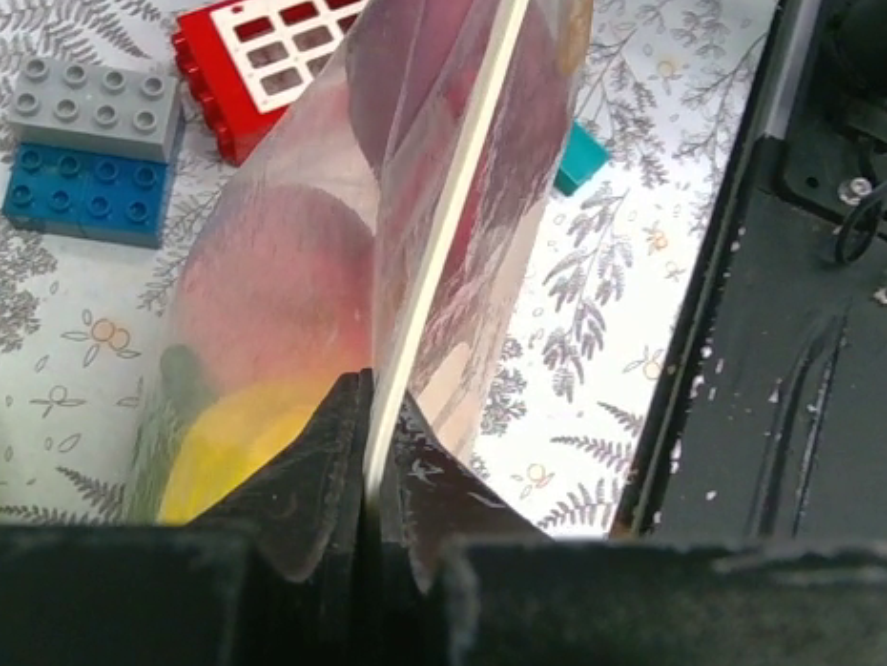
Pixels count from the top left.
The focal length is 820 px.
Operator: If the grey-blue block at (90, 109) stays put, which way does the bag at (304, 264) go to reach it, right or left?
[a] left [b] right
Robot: a
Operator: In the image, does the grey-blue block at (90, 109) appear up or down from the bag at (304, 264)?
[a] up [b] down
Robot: a
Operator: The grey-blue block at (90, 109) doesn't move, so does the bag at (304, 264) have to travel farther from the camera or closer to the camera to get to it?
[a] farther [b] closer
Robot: a
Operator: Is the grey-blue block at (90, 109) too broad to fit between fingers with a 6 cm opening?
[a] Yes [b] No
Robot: b
